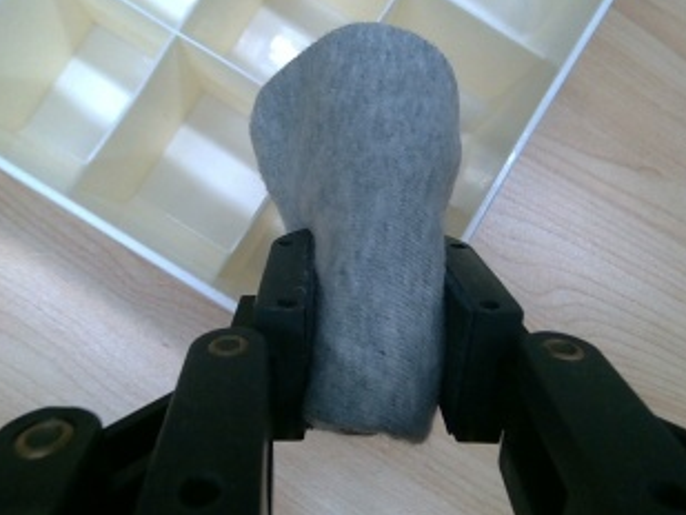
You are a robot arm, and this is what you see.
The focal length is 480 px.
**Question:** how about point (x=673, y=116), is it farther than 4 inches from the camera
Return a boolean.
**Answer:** True

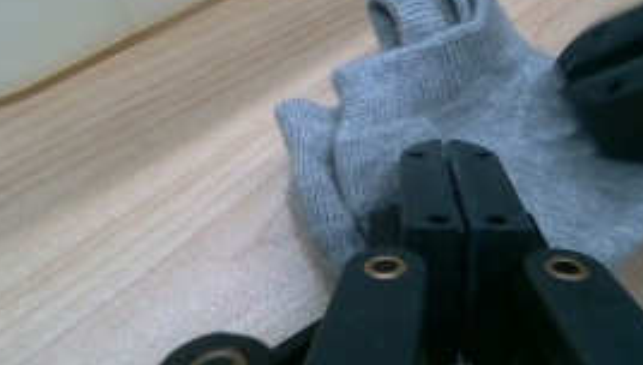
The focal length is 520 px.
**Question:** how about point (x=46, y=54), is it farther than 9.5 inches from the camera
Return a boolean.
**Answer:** False

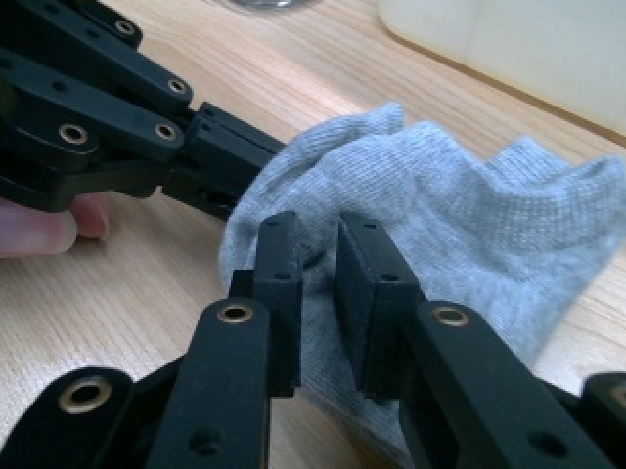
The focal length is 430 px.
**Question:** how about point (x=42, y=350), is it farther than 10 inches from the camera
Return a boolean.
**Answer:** False

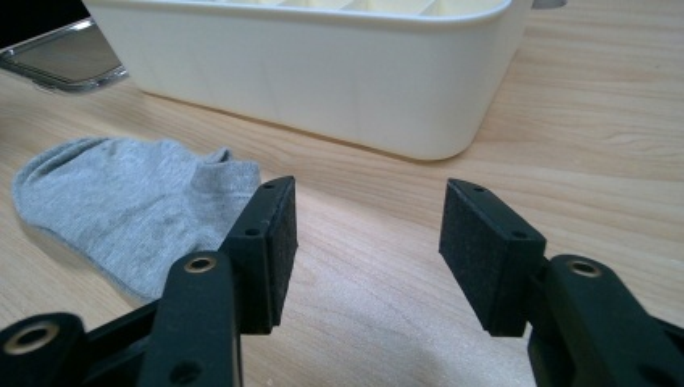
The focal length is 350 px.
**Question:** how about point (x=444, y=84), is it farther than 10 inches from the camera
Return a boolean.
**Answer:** False

